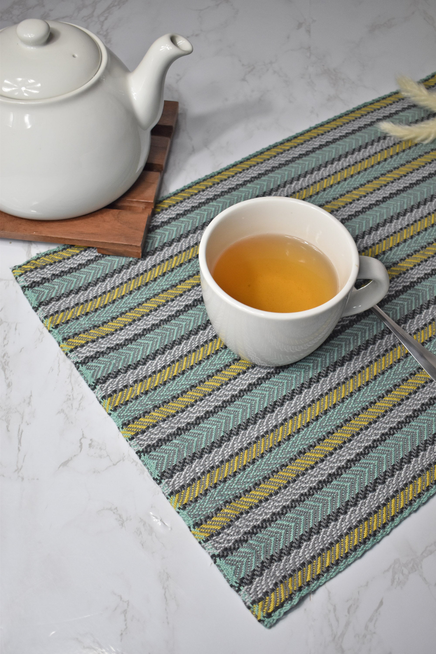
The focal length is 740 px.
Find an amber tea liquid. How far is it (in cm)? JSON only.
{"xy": [276, 273], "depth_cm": 45.9}
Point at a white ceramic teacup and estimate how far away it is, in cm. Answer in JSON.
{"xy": [297, 325], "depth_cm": 40.5}
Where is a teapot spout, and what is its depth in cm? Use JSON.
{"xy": [154, 77], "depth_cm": 48.4}
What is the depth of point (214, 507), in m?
0.428
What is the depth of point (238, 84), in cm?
63.7
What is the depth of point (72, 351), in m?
0.475
